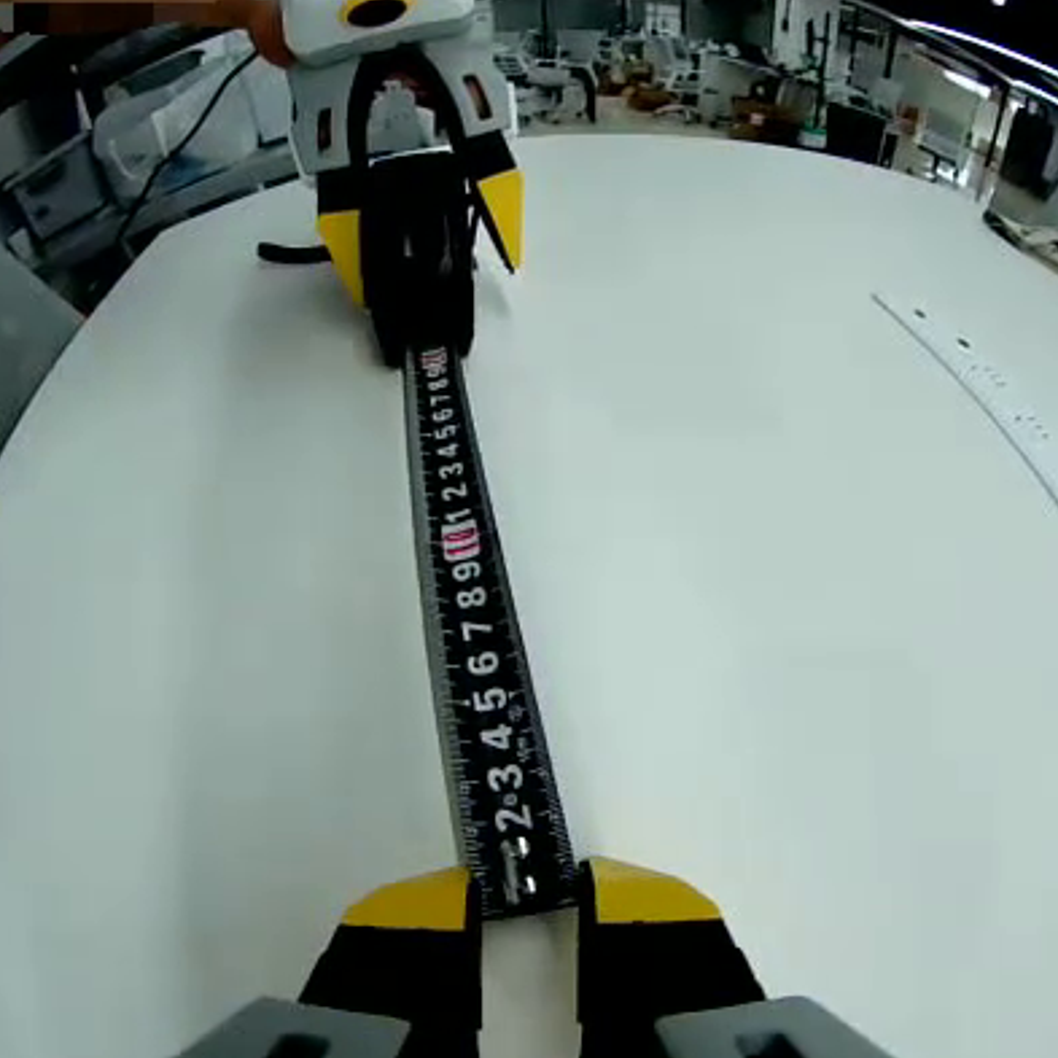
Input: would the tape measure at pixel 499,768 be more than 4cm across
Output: No
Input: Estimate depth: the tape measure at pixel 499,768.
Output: 12.6cm
